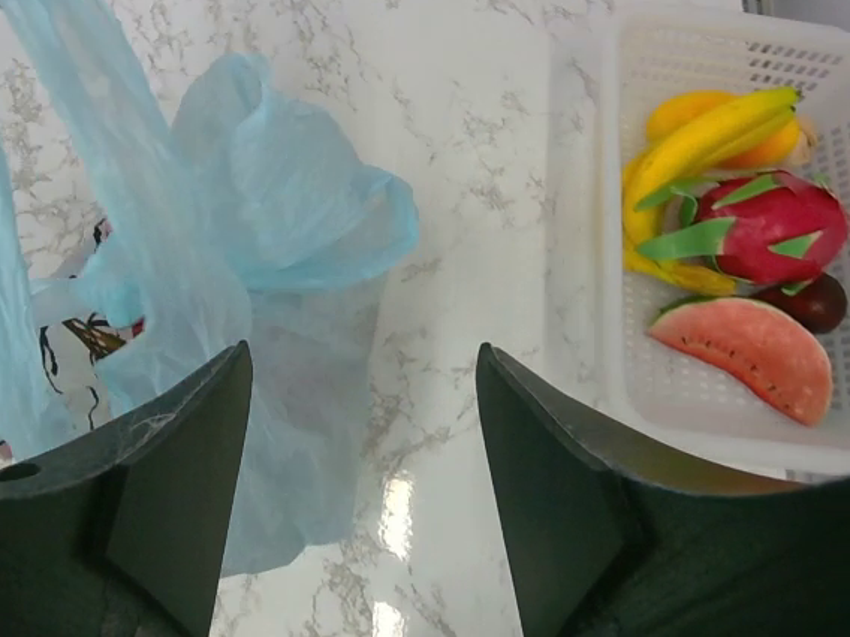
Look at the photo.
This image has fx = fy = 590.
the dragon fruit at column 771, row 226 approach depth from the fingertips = 22.6 cm.
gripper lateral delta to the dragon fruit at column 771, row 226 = 30.3 cm right.
